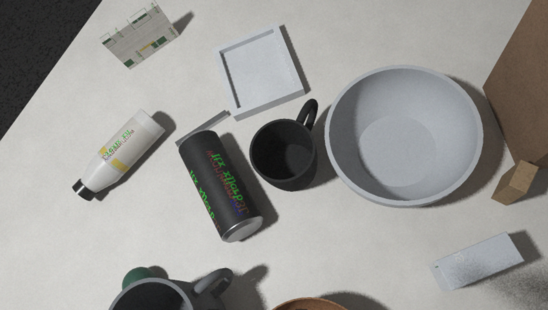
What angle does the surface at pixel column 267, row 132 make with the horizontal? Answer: 88 degrees
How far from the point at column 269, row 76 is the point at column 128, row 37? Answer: 20.5 cm
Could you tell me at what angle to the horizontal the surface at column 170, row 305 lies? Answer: 1 degree
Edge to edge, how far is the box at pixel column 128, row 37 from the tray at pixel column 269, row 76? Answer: 7.3 cm
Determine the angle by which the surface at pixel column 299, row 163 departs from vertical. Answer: 90 degrees
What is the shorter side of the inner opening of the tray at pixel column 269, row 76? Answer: 8.1 cm
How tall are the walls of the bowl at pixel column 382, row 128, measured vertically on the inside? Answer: 6.0 cm
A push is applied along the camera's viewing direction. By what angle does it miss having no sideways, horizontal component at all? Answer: 23 degrees
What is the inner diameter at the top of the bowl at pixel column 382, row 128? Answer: 14.9 cm
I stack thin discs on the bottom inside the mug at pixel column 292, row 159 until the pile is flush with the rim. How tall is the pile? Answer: 6.1 cm
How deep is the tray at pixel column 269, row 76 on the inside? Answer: 0.9 cm
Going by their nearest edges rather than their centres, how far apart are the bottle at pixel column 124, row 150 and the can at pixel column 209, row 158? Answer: 4.7 cm
